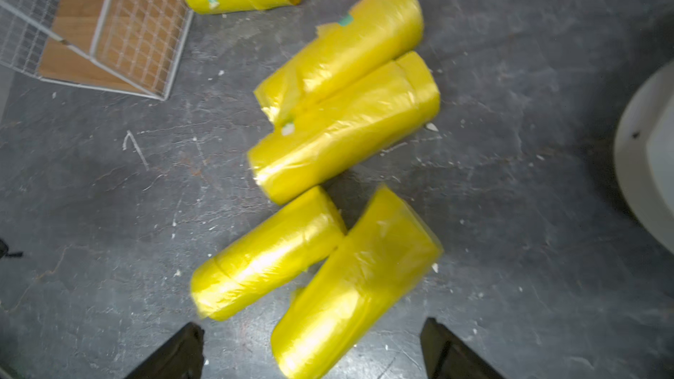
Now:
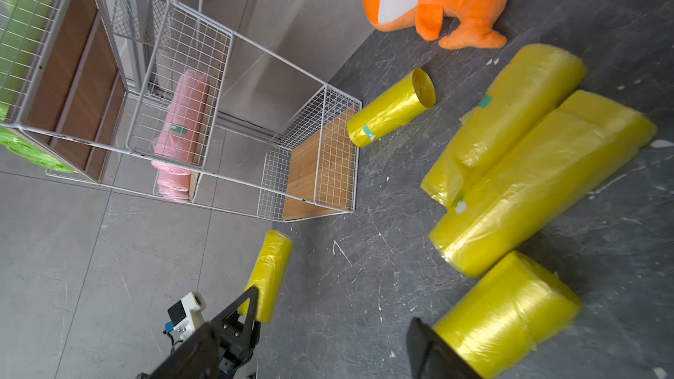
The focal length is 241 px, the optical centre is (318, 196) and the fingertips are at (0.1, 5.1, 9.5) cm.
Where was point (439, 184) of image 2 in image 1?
[274, 96]
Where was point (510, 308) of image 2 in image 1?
[299, 236]
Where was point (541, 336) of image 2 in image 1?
[314, 259]
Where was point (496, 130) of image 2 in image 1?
[344, 58]
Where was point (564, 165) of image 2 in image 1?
[381, 116]
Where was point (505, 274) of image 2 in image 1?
[305, 205]
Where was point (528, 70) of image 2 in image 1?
[388, 6]
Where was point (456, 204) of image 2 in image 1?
[285, 125]
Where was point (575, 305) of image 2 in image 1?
[344, 236]
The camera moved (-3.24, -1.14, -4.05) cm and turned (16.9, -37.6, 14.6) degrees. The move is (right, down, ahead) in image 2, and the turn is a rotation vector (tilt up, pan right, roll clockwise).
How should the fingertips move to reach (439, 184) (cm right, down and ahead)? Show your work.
Match in image 1: (274, 96)
Lens distortion: small, but non-square pixels can throw off triangulation
Depth ≈ 23.0 cm
Right of the camera = (x − centre x) × depth / focal length = (439 − 318) × 23.0 / 241 = 11.5 cm
Down from the camera = (y − centre y) × depth / focal length = (184 − 196) × 23.0 / 241 = -1.1 cm
Offset = (right, down, depth) − fingertips = (11.5, -1.1, 23.0) − (0.1, 5.1, 9.5) = (11.4, -6.2, 13.5) cm
Would closing now pinch that exact spot? no
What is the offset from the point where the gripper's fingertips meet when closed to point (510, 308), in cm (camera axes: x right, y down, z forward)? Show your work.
Match in image 1: (299, 236)
Lens distortion: small
Without the rotation = (299, 236) rotated by (-16.9, 37.6, -14.6) degrees = (511, 316)
Parallax in y = 316 − 308 = 8 px, too small to triangulate
Depth ≈ 17.2 cm
Right of the camera ≈ 13.8 cm
Down from the camera ≈ 7.5 cm
Offset = (right, down, depth) − fingertips = (13.8, 7.5, 17.2) − (0.1, 5.1, 9.5) = (13.7, 2.4, 7.7) cm
Would closing now pinch that exact spot? no
